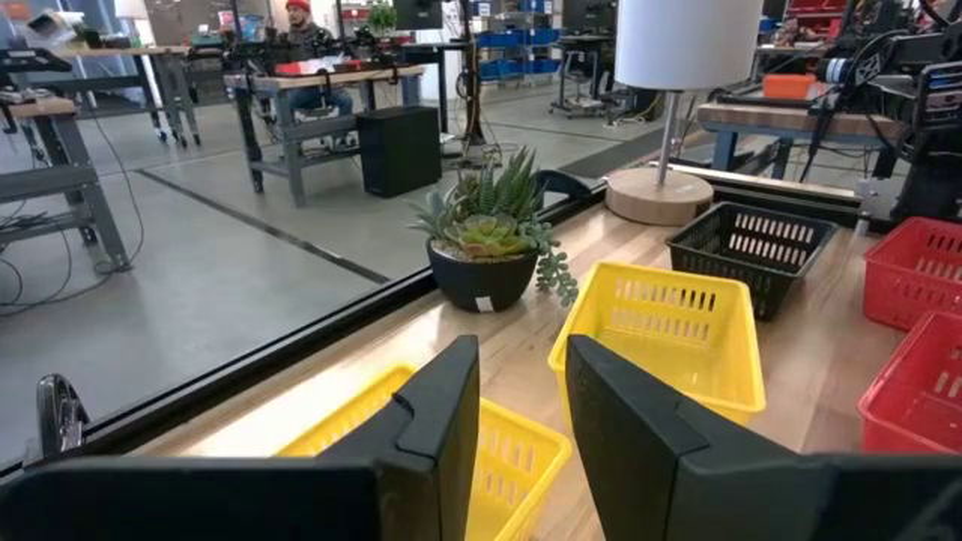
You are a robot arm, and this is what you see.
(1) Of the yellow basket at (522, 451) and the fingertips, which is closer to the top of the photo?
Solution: the fingertips
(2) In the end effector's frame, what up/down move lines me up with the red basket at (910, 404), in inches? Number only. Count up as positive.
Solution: -5.2
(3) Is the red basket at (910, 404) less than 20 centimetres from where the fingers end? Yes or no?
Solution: no
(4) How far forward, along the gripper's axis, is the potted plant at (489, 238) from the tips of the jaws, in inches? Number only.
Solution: 12.2
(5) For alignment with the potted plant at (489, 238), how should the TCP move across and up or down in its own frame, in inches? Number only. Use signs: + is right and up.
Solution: (-0.3, -2.3)
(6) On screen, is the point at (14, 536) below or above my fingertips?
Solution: below
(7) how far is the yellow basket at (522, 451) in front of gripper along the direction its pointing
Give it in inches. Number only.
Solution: 3.9
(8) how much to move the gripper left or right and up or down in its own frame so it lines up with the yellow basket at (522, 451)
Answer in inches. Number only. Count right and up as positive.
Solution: (0.3, -4.2)
